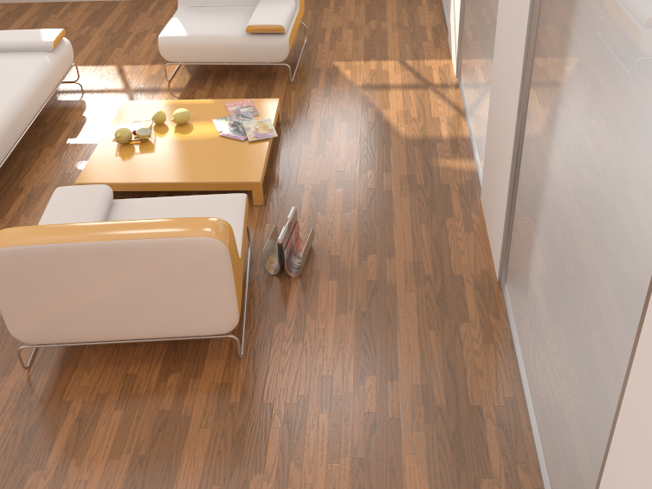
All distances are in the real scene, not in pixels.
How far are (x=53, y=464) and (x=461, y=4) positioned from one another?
3.77m

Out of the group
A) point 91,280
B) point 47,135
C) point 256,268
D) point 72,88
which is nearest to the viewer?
point 91,280

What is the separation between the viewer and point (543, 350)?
2.66 m

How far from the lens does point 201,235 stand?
279cm

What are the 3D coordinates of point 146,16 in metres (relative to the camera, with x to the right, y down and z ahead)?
(-1.55, -1.97, 6.61)

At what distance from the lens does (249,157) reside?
4.24 m

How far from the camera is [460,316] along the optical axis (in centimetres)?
335

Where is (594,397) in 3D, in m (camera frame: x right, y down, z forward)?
(0.71, 0.41, 2.04)

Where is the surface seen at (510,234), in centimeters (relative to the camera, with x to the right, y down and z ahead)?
(79, -4, 330)

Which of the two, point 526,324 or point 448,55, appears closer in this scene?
point 526,324

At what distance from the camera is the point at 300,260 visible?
3.70m

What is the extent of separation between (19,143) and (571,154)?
3696mm

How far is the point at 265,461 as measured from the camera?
2767 mm

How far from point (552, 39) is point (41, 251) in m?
1.92

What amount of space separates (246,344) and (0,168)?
2.24 meters

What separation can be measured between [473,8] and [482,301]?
6.53 ft

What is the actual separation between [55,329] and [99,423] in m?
0.41

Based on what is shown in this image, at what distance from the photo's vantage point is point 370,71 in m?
5.48

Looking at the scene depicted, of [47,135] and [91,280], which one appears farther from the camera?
[47,135]

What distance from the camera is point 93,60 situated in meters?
5.86

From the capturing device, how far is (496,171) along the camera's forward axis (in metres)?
3.54

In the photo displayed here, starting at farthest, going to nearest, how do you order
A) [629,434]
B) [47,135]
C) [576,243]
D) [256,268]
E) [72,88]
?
[72,88] → [47,135] → [256,268] → [576,243] → [629,434]

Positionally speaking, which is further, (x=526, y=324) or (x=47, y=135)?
(x=47, y=135)
